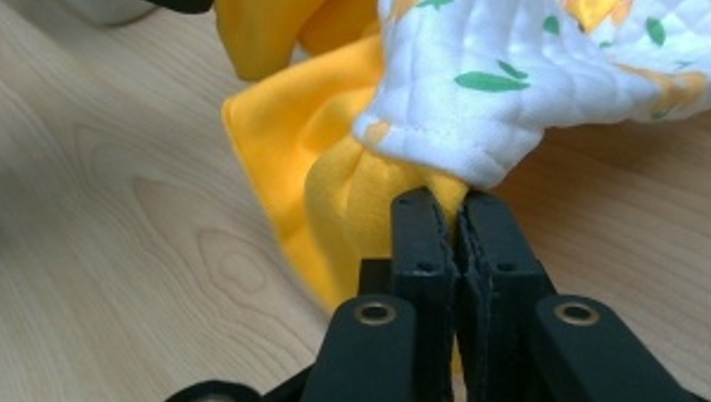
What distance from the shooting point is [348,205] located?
12.6 cm

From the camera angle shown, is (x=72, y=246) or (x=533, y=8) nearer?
(x=533, y=8)

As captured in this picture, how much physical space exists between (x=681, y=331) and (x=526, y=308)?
0.354ft

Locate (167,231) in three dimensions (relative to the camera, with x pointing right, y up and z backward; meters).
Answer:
(-0.081, -0.013, -0.233)

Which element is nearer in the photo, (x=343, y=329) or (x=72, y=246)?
(x=343, y=329)

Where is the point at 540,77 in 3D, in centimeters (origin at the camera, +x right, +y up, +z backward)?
(4.3, 2.9, -11.7)

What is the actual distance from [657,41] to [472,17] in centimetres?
10.9

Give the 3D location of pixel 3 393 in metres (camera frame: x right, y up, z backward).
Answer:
(-0.132, -0.073, -0.207)

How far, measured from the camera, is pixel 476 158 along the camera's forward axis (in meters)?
0.103

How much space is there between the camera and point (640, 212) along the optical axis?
0.176 meters

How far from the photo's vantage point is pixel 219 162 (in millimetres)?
250

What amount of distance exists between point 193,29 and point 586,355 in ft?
1.072

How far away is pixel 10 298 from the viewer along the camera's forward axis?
0.236 m

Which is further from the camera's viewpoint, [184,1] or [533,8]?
[184,1]

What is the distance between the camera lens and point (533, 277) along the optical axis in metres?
0.074

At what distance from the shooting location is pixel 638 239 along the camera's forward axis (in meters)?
0.171

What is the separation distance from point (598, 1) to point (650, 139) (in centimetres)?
6.2

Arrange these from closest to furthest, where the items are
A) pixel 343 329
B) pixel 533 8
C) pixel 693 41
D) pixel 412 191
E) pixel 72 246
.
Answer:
pixel 343 329, pixel 412 191, pixel 533 8, pixel 693 41, pixel 72 246

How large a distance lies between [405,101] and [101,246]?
181 mm

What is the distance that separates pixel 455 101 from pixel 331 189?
0.133ft

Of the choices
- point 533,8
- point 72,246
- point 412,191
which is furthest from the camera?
point 72,246

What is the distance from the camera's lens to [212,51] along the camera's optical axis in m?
0.311

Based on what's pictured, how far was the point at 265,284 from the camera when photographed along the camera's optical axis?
20.1cm
